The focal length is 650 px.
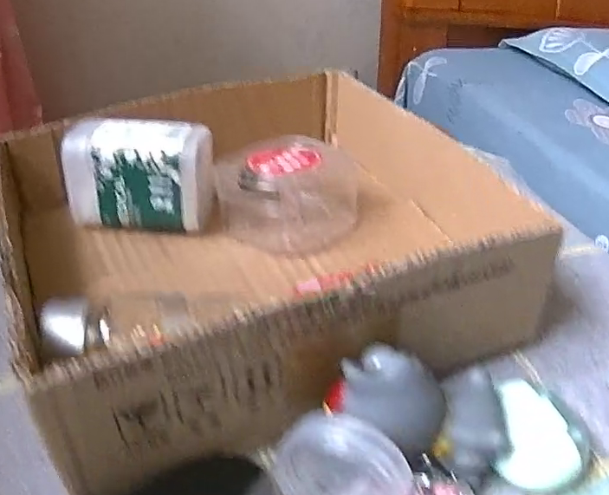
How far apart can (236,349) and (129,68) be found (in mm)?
1065

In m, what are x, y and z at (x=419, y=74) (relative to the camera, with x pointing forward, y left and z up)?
(1.135, -0.209, 0.317)

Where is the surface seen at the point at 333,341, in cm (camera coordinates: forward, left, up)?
(26.1, -1.2, -3.8)

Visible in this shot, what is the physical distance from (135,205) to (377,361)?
190 mm

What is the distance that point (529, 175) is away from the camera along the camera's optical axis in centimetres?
89.3

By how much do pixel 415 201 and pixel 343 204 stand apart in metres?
0.058

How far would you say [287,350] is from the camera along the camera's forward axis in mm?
251

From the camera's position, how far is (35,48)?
1084 millimetres

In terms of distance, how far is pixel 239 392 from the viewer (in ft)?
0.823

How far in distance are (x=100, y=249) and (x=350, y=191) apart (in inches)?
6.06

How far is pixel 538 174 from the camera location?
876mm

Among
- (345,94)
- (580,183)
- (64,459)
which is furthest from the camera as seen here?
(580,183)

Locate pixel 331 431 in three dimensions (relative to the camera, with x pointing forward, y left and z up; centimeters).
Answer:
(22.6, -1.0, -6.6)

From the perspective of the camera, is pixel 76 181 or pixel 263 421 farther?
pixel 76 181

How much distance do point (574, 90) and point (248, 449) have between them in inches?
39.34

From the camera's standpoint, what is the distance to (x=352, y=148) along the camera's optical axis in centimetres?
48.1

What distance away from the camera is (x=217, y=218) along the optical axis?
0.404 meters

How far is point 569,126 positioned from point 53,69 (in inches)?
35.20

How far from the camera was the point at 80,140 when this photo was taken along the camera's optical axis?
1.198ft

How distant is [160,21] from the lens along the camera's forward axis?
1159 millimetres

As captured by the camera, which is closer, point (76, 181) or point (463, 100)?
point (76, 181)

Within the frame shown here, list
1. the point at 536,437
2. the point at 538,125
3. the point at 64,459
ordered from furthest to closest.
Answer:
the point at 538,125
the point at 536,437
the point at 64,459

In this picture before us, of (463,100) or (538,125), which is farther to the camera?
(463,100)
